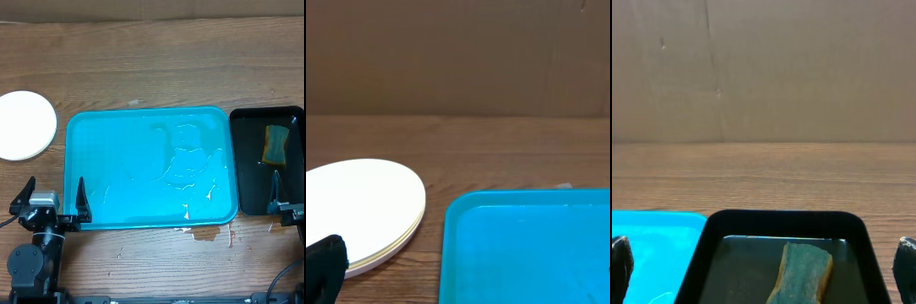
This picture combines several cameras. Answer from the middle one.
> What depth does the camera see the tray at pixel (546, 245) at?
about 29.8 cm
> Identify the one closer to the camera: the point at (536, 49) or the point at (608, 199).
the point at (608, 199)
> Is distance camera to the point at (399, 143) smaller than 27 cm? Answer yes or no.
no
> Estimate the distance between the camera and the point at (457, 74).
about 57.8 cm
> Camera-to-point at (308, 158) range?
about 47.7 cm
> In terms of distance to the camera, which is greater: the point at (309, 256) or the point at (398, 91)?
the point at (398, 91)
